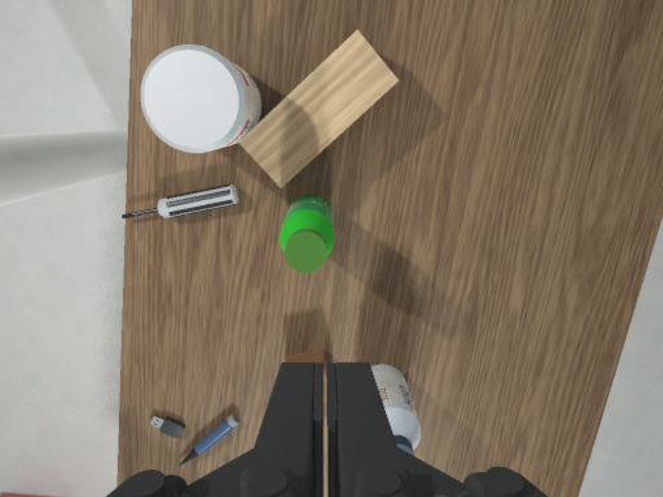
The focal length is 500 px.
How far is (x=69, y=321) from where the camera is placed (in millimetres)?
1366

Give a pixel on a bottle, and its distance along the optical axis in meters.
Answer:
(306,236), 0.350 meters

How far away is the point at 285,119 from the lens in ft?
1.350

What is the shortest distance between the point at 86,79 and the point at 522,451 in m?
1.219

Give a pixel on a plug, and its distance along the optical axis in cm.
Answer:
(168, 425), 53.1 cm

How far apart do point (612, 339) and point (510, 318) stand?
0.373 feet

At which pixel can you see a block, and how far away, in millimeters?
(319, 109), 410 millimeters

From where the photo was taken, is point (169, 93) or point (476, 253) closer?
point (169, 93)

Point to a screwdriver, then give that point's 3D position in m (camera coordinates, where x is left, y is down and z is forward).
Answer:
(194, 202), at (0.127, -0.043, 0.460)

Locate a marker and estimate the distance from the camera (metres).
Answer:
[213,437], 0.530 metres

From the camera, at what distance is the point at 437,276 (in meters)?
0.504

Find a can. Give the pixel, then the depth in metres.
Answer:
(199,100), 0.351 metres

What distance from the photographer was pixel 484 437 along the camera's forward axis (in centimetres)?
55.2

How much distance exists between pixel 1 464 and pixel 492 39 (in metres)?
1.726

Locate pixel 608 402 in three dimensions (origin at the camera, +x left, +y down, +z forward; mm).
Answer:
(-817, 453, 1471)

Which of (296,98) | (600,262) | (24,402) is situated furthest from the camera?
(24,402)

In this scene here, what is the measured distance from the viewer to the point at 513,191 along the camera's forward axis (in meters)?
0.484

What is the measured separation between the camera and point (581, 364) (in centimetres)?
53.3

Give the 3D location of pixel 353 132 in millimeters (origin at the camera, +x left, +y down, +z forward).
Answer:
(-21, -108, 467)

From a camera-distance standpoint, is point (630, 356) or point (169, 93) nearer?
point (169, 93)

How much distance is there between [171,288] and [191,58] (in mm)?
240

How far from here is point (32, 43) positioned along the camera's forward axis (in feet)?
3.901

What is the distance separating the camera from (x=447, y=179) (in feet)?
1.574
